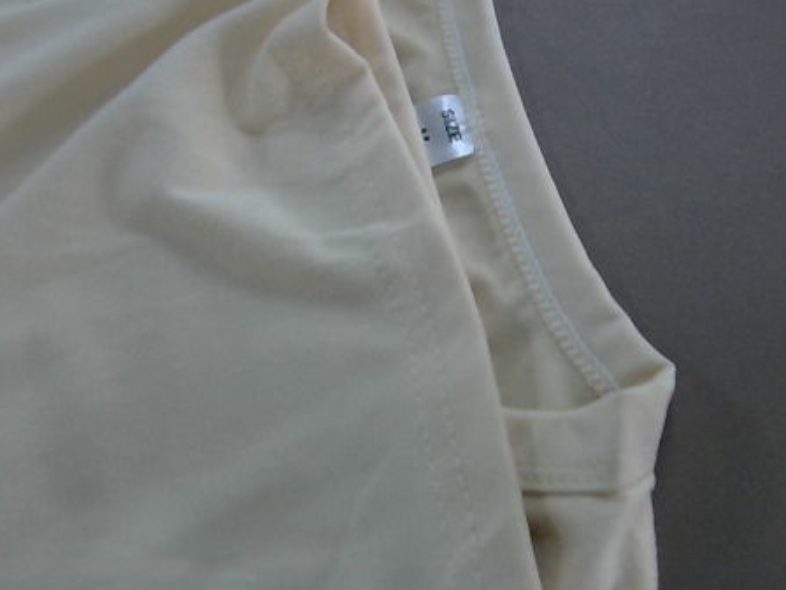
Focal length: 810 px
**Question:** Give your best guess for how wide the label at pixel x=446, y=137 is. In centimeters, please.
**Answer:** About 1.2 cm.

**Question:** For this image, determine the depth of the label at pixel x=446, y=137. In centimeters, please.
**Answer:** About 21.2 cm.

